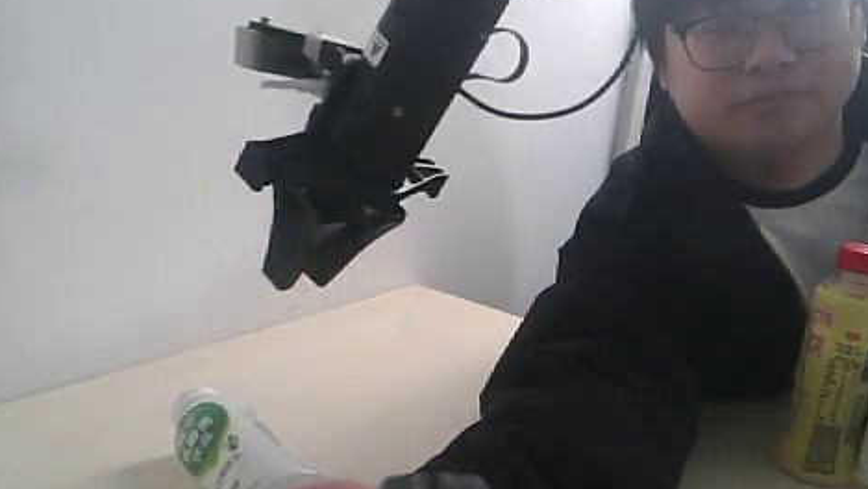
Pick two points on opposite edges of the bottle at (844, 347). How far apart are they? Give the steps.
True size ≈ 19.7 cm
Edges: (815, 484), (867, 245)
Size in pixels = √((867 − 815)² + (484 − 245)²) = 245 px
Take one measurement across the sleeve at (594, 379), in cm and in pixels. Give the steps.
True size ≈ 15.2 cm
Edges: (517, 331), (695, 442)
Size in pixels = √((695 − 517)² + (442 − 331)²) = 210 px
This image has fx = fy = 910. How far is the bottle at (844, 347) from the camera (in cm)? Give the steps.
Distance = focal length × true size / size in pixels = 910 × 19.7 / 245 = 73.2 cm
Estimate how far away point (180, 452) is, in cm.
66.9
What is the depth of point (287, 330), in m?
0.993
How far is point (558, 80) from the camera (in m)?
1.401
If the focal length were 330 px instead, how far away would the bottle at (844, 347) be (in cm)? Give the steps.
Distance = focal length × true size / size in pixels = 330 × 19.7 / 245 = 26.5 cm
